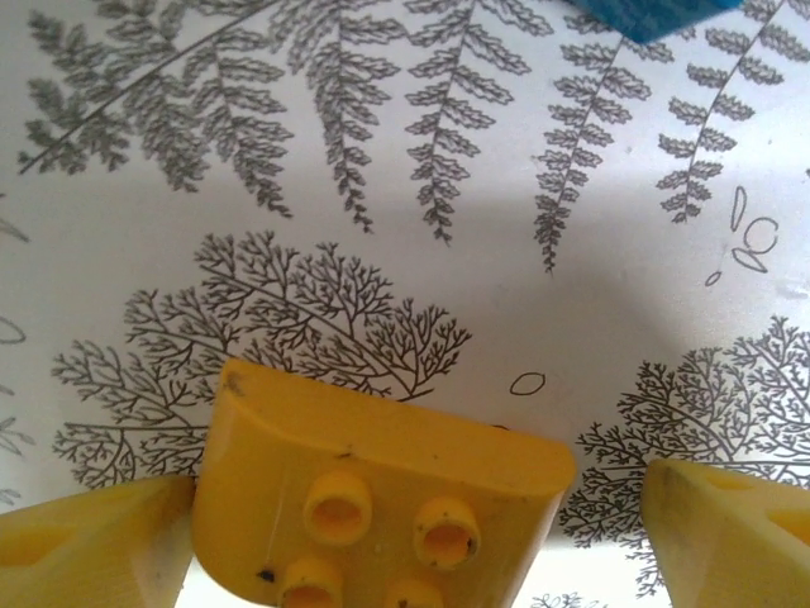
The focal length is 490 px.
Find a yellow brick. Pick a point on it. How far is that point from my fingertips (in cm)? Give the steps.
Where the fingertips would meet: at (418, 485), depth ≈ 9.4 cm
Yellow brick: at (367, 462), depth ≈ 7.0 cm
Forward = object depth − fingertip depth = 7.0 − 9.4 = -2.4 cm
Right of the fingertips ≈ -0.8 cm
Down from the fingertips ≈ -1.2 cm
Straight-line distance = √(forward² + right² + down²) = √((-2.4)² + (-0.8)² + (-1.2)²) = 2.8 cm
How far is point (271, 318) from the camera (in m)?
0.083
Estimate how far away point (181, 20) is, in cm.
6.9
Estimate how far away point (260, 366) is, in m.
0.085
